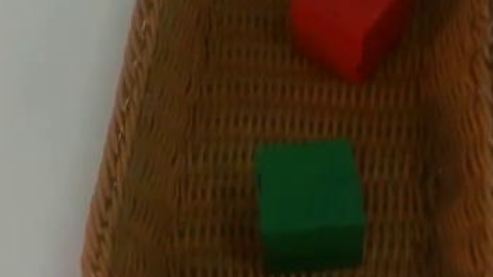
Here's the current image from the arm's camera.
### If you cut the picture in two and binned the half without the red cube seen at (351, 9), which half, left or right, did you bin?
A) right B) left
B) left

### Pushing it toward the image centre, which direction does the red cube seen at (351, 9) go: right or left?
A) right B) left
B) left

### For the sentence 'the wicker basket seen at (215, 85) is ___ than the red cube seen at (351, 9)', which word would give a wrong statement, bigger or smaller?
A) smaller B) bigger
A) smaller

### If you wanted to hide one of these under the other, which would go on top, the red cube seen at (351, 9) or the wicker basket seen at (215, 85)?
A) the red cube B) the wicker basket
B) the wicker basket

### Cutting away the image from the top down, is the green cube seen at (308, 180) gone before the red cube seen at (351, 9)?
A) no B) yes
A) no

